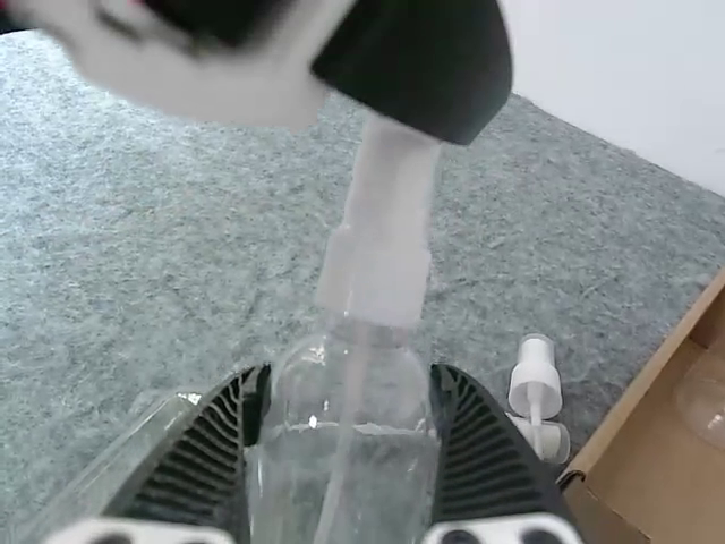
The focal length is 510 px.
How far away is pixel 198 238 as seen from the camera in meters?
0.33

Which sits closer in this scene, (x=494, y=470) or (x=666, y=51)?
(x=494, y=470)

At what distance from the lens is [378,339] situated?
0.12 meters

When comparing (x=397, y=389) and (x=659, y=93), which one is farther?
(x=659, y=93)

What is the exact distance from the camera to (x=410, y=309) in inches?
4.54

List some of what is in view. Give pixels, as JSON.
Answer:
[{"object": "clear bottle", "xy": [340, 419]}]

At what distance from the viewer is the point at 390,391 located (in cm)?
12.0

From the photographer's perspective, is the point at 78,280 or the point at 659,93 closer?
the point at 78,280

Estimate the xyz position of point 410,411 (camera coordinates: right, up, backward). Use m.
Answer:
(0.009, -0.033, -0.122)

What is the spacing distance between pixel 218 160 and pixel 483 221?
210 millimetres

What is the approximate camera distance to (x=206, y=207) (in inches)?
13.80

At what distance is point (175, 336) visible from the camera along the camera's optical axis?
28.6 centimetres

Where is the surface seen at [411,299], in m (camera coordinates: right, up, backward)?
(0.009, -0.006, -0.115)

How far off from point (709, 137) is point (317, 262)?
374 millimetres

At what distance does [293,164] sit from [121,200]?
0.404 ft

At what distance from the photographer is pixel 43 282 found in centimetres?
30.6

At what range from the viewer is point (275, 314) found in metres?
0.30

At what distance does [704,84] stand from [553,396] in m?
0.33
